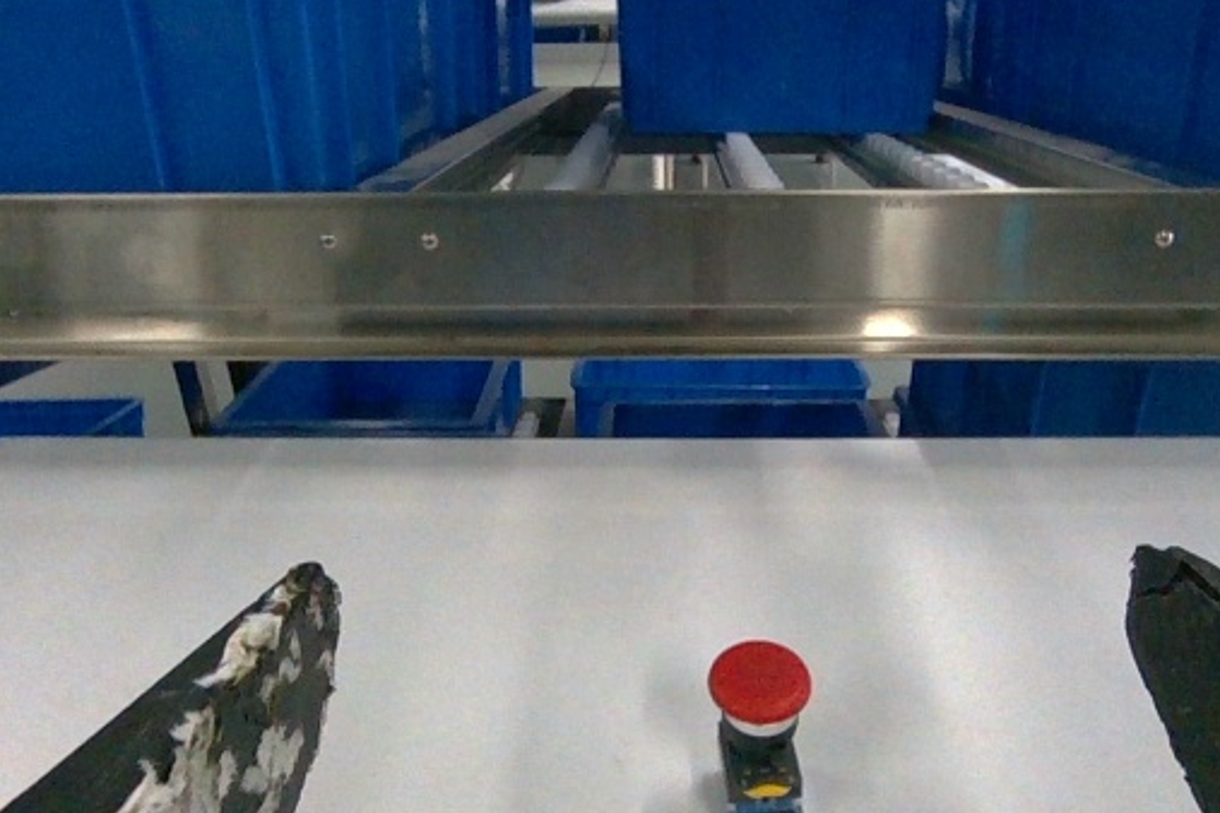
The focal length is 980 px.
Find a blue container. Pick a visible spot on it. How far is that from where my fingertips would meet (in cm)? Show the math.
Where the fingertips would meet: at (742, 594), depth ≈ 10.0 cm
Blue container: at (845, 49), depth ≈ 97.6 cm
Forward = object depth - fingertip depth = 97.6 - 10.0 = 87.6 cm
Right of the fingertips ≈ 17.9 cm
Down from the fingertips ≈ -34.6 cm
Total distance = sqrt(forward^2 + right^2 + down^2) = sqrt(87.6^2 + 17.9^2 + (-34.6)^2) = 95.9 cm
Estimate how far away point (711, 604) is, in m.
0.504
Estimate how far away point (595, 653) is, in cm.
47.5
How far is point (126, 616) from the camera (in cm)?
49.9
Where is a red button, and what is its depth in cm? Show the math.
Position in the image: (761, 681)
Edges: (708, 681), (809, 681)
Size in pixels = 809 - 708 = 101 px
Physical size ≈ 3.7 cm
Depth = focal length * physical size / size in pixels = 980 * 3.7 / 101 = 35.9 cm
